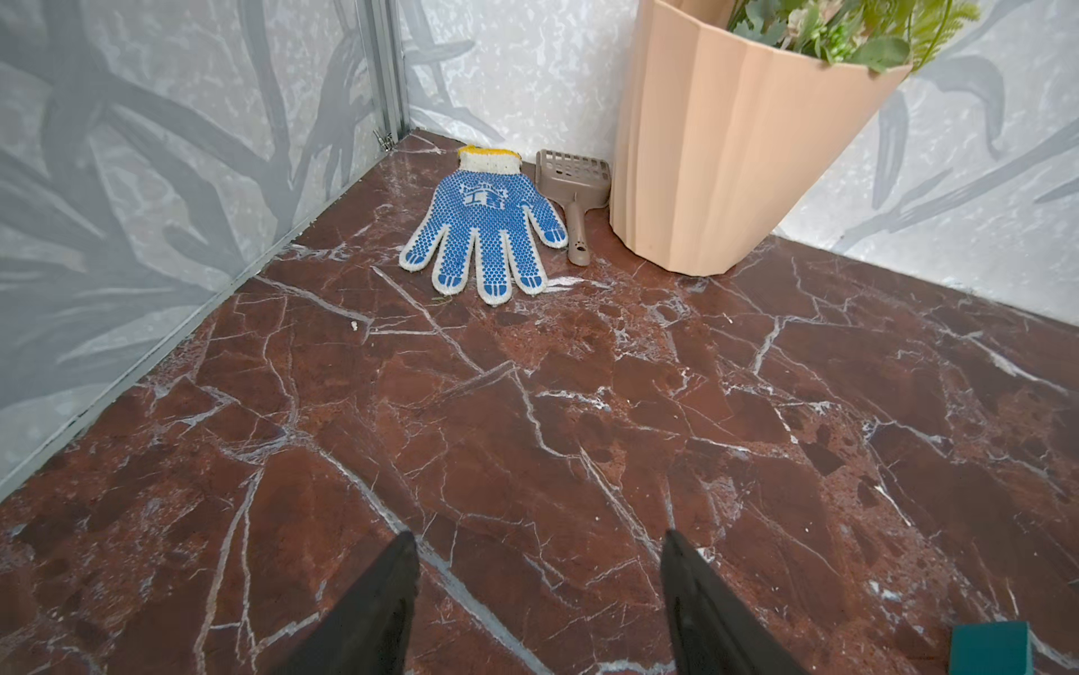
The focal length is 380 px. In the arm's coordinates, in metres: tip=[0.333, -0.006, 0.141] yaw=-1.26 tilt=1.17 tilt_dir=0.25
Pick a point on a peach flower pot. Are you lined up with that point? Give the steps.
Peach flower pot: pixel (729, 147)
Going straight down, the gripper lands at: (495, 620)
Gap right in the image ≈ 0.140 m
Gap up in the image ≈ 0.246 m
Image right, in the arm's axes = (cos(yaw), sin(yaw)) = (cos(-1.26), sin(-1.26)) = (0.306, -0.952)
Image up, in the arm's axes = (-sin(yaw), cos(yaw)) = (0.952, 0.306)
Move = gap right × image right + gap up × image up = 0.140 × (0.306, -0.952) + 0.246 × (0.952, 0.306) = (0.277, -0.058) m
Goal = tip + move = (0.333, -0.006) + (0.277, -0.058) = (0.610, -0.064) m
Length of the move = √(0.277² + (-0.058)²) = 0.283 m
Lined up (within 0.02 m)? 0.283 ≥ 0.02, so no
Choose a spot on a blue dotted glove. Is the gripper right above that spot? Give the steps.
Blue dotted glove: pixel (488, 234)
Going straight down, the gripper lands at: (495, 620)
Gap right in the image ≈ -0.027 m
Gap up in the image ≈ 0.287 m
Image right, in the arm's axes = (cos(yaw), sin(yaw)) = (cos(-1.26), sin(-1.26)) = (0.306, -0.952)
Image up, in the arm's axes = (-sin(yaw), cos(yaw)) = (0.952, 0.306)
Move = gap right × image right + gap up × image up = -0.027 × (0.306, -0.952) + 0.287 × (0.952, 0.306) = (0.265, 0.114) m
Goal = tip + move = (0.333, -0.006) + (0.265, 0.114) = (0.598, 0.108) m
Length of the move = √(0.265² + 0.114²) = 0.288 m
Lined up (within 0.02 m)? 0.288 ≥ 0.02, so no
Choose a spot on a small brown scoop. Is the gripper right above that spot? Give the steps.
Small brown scoop: pixel (575, 193)
Going straight down, the gripper lands at: (495, 620)
Gap right in the image ≈ 0.062 m
Gap up in the image ≈ 0.359 m
Image right, in the arm's axes = (cos(yaw), sin(yaw)) = (cos(-1.26), sin(-1.26)) = (0.306, -0.952)
Image up, in the arm's axes = (-sin(yaw), cos(yaw)) = (0.952, 0.306)
Move = gap right × image right + gap up × image up = 0.062 × (0.306, -0.952) + 0.359 × (0.952, 0.306) = (0.361, 0.051) m
Goal = tip + move = (0.333, -0.006) + (0.361, 0.051) = (0.694, 0.045) m
Length of the move = √(0.361² + 0.051²) = 0.365 m
Lined up (within 0.02 m)? 0.365 ≥ 0.02, so no
